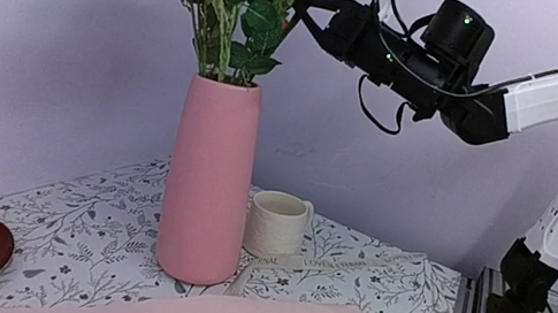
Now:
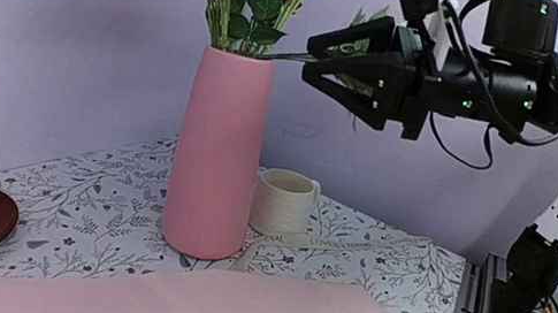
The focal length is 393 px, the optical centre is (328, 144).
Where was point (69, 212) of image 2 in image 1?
[64, 239]
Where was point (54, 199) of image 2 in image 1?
[49, 226]
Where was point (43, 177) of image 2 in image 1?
[37, 204]
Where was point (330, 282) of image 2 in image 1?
[325, 303]
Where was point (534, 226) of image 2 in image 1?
[523, 238]
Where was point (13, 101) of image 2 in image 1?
[5, 129]
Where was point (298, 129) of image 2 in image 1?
[291, 148]
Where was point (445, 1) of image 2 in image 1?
moved
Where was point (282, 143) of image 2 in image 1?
[275, 162]
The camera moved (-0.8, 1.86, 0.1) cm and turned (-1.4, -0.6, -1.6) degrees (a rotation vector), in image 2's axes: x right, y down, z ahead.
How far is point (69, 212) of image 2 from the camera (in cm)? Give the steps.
In image 1: (64, 239)
Lens distortion: too large to triangulate
Depth ≈ 48.1 cm
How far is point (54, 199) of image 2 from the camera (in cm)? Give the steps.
In image 1: (49, 226)
Lens distortion: too large to triangulate
Depth ≈ 49.5 cm
